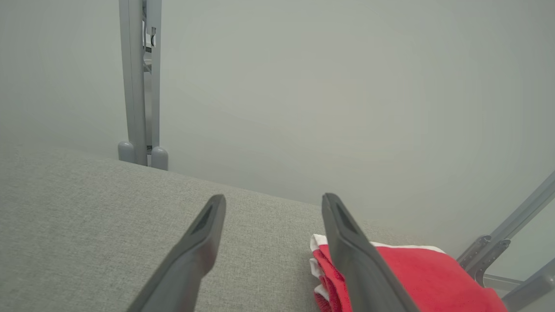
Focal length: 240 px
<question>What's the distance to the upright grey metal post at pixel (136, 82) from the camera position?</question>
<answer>52.0cm</answer>
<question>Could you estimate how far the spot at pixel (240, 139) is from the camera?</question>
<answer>57.5cm</answer>
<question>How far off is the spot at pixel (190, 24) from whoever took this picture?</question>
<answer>47.4cm</answer>
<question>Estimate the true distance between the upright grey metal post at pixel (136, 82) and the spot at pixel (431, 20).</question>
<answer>59.0cm</answer>
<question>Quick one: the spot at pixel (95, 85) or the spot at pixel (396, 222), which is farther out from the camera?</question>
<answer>The spot at pixel (396, 222)</answer>
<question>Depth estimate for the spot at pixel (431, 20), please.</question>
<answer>45.2cm</answer>
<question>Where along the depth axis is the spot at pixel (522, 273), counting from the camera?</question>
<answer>71.9cm</answer>
